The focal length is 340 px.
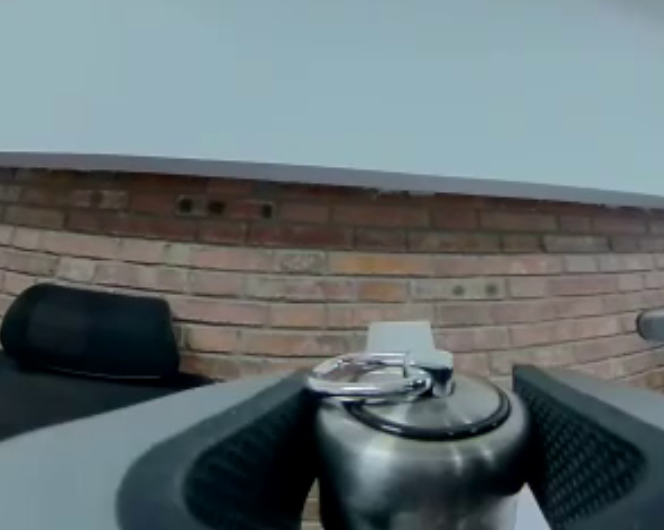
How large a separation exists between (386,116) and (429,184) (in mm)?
183

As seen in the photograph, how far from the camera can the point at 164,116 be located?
706mm

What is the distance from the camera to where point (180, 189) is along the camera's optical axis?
32.38 inches

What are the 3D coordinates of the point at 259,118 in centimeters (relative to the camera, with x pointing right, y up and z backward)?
(-16.6, 30.7, -70.2)

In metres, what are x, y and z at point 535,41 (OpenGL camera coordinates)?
(0.586, 0.665, -0.753)

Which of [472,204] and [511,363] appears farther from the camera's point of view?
[472,204]

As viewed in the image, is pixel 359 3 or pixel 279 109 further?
pixel 359 3

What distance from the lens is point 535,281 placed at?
76.8 cm

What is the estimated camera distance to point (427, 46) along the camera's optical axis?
2.442 ft

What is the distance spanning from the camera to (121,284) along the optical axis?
2.575 feet

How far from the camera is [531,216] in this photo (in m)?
0.80

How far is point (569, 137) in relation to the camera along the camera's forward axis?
68.8cm

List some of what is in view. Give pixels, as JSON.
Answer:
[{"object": "lid", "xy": [418, 481]}]

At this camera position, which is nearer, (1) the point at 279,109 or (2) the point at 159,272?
(1) the point at 279,109

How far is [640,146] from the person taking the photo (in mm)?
683

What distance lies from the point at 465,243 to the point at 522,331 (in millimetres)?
262

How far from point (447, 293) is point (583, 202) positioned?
514mm

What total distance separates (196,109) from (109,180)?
32.2 cm
